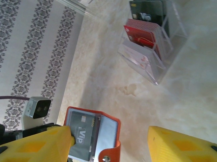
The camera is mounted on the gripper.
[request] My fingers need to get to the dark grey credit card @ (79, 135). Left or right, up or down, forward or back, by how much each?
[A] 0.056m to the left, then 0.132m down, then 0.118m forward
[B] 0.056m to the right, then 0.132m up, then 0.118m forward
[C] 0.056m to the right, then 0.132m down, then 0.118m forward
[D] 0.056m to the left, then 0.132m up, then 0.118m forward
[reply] A
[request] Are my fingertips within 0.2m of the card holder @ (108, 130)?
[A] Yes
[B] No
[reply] A
